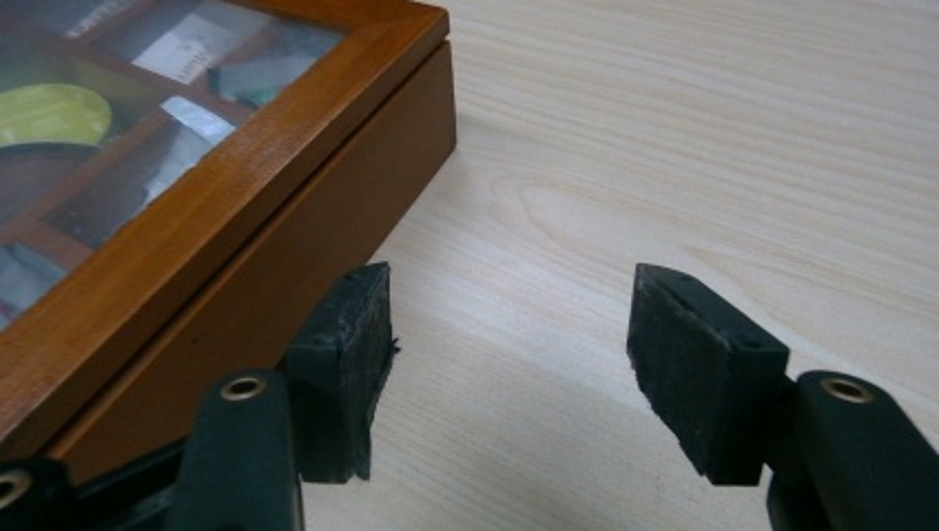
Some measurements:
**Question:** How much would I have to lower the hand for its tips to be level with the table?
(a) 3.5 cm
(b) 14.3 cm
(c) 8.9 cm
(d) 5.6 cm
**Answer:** (d)

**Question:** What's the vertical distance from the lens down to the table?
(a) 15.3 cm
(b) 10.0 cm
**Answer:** (a)

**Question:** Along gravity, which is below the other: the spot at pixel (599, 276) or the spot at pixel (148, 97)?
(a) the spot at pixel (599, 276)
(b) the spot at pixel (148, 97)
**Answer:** (a)

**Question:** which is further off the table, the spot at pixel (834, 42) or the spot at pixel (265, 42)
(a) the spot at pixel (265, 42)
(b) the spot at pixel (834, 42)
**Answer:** (a)

